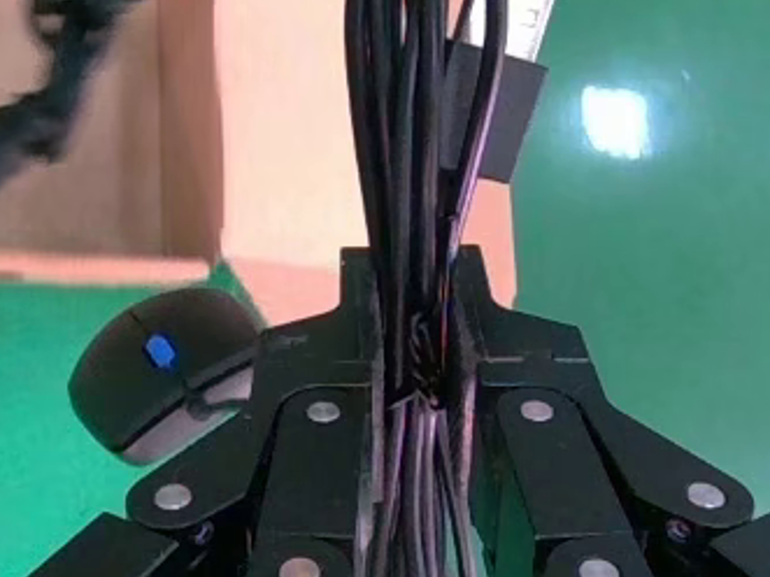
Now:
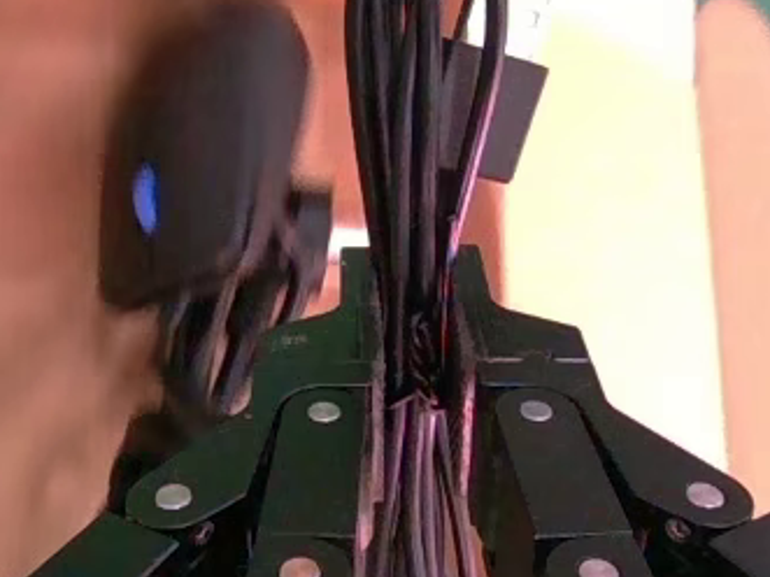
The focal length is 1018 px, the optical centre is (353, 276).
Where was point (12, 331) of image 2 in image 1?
out of view
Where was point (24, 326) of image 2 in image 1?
out of view
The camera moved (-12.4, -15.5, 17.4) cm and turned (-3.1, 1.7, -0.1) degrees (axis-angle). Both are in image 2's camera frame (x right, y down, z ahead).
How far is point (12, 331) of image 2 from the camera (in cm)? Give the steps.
In image 1: out of view, so can't triangulate
Estimated depth: about 27.6 cm
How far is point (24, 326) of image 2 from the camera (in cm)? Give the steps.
In image 1: out of view, so can't triangulate
Estimated depth: about 27.8 cm
